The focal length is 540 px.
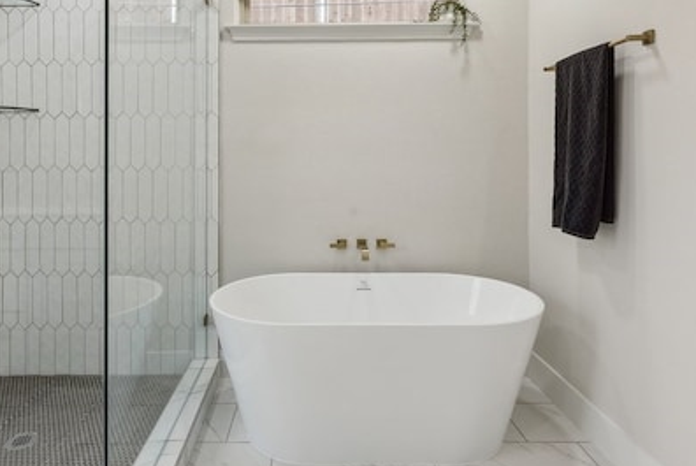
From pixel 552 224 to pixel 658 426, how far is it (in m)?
0.90

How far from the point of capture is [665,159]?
1.84m

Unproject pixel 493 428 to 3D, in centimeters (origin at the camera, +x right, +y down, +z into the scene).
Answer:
(55, 75, 212)

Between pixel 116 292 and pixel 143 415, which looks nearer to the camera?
pixel 116 292

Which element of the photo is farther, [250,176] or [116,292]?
[250,176]

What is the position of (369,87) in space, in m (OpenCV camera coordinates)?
(0.11, -0.79, 2.88)

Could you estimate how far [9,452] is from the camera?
155 cm

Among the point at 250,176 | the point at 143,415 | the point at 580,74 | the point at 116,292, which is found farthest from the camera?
the point at 250,176

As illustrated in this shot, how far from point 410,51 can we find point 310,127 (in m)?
0.67

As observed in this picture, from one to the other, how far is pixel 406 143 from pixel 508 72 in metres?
0.66

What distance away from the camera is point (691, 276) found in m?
1.72

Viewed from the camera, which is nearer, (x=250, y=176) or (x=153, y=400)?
(x=153, y=400)

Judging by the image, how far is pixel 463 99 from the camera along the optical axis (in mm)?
2906

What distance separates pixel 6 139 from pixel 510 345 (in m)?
1.86

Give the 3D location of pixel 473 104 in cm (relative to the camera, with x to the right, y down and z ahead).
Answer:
(67, -69, 291)

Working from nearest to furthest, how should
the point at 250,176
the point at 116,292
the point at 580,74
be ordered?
1. the point at 116,292
2. the point at 580,74
3. the point at 250,176

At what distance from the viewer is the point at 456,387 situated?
6.62ft

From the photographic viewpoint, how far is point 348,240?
115 inches

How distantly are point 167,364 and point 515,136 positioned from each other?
82.9 inches

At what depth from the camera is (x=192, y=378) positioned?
2530mm

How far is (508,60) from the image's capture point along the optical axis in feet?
9.54

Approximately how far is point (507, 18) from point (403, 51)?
0.58 metres

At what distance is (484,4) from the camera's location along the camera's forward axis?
2.88 metres
